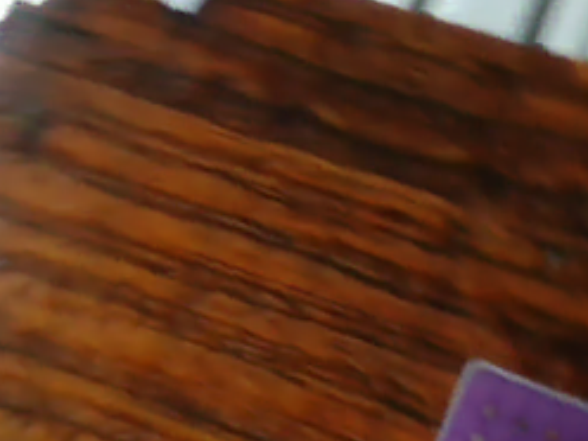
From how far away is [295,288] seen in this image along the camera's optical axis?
355mm

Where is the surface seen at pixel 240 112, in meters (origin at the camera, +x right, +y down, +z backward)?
(-0.018, -0.037, -0.369)

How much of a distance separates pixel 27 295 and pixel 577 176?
0.629 ft

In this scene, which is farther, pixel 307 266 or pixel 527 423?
pixel 307 266

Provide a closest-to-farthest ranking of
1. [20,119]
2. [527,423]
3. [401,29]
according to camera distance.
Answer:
[527,423] < [401,29] < [20,119]

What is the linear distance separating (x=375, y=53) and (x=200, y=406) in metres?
0.13

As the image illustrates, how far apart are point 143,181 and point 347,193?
0.237 feet

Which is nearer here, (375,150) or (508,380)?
(508,380)

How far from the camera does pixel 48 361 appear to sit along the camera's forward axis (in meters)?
0.37

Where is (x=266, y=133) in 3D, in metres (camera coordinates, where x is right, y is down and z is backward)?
(-0.009, -0.029, -0.366)

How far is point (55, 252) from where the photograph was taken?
1.242ft

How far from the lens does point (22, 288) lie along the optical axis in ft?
1.25

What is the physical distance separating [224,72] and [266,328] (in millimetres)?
90

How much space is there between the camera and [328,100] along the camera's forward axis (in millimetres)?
362

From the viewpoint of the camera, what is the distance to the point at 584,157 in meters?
0.34

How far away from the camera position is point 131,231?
1.222 ft

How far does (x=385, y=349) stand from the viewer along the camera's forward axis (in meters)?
0.34

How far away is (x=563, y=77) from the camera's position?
1.128 feet

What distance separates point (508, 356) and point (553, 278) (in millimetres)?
29

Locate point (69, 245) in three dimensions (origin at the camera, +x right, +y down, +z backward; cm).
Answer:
(-7.8, 0.9, -37.8)

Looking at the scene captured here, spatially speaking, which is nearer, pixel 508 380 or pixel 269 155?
pixel 508 380

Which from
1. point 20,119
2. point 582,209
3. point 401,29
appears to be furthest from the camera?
point 20,119

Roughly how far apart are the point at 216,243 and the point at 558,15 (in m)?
0.14
